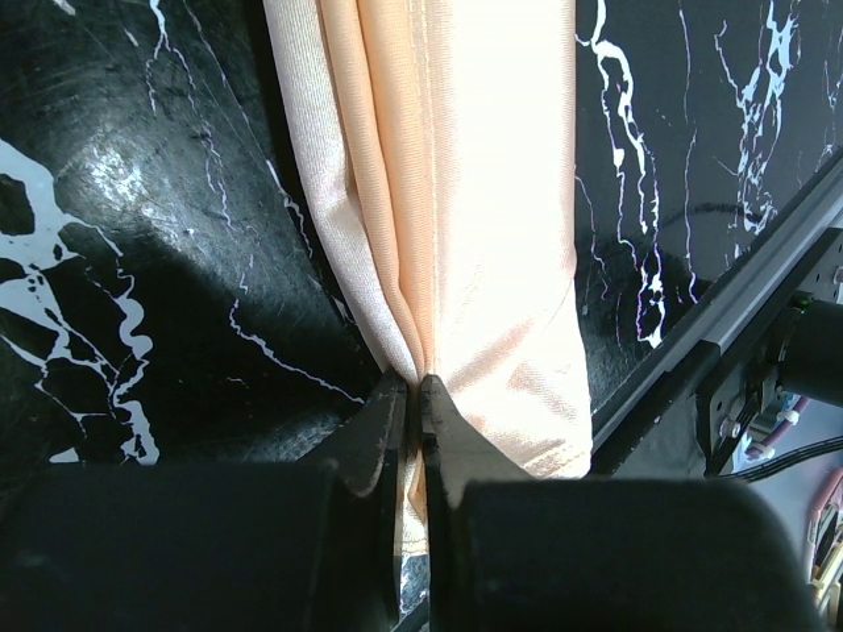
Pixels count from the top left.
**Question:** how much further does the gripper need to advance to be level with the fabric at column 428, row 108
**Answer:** Approx. 3.3 cm

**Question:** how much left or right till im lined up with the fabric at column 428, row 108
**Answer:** Right 0.3 cm

